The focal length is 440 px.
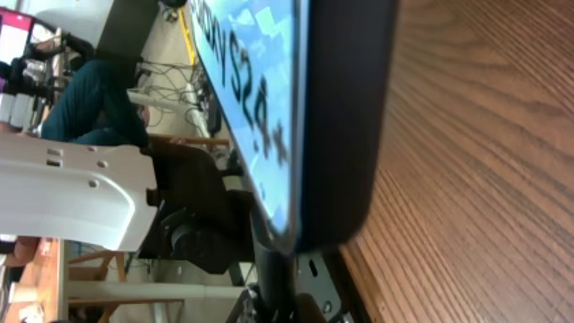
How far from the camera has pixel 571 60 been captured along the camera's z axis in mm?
258

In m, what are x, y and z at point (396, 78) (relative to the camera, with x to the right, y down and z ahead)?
(0.092, -0.070, 0.369)

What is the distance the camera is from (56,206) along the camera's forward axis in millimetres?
292

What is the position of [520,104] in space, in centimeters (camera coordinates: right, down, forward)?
(14.8, -3.7, 27.9)

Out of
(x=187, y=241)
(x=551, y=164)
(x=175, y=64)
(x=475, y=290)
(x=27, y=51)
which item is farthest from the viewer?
(x=175, y=64)

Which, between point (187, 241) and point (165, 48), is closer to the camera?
point (187, 241)

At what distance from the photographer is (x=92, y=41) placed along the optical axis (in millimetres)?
3837

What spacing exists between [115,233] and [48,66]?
2771mm

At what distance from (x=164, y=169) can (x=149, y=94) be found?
3487mm

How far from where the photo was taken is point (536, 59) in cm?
27.6

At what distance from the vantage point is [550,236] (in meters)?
0.253

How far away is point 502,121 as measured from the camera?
11.32 inches

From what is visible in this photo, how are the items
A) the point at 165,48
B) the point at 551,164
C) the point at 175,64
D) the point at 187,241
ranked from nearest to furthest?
the point at 551,164 → the point at 187,241 → the point at 175,64 → the point at 165,48

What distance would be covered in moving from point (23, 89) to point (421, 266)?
2.749m

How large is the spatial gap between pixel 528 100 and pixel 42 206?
12.57 inches

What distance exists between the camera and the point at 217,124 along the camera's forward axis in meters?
2.714

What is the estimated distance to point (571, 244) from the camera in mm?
243

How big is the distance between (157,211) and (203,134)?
256.4 centimetres

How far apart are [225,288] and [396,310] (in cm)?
184.8

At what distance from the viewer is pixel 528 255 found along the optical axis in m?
0.261

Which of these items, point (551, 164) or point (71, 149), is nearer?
point (551, 164)

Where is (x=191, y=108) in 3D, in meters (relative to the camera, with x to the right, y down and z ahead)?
(-0.664, -0.372, 3.076)

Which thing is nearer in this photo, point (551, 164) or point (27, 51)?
point (551, 164)
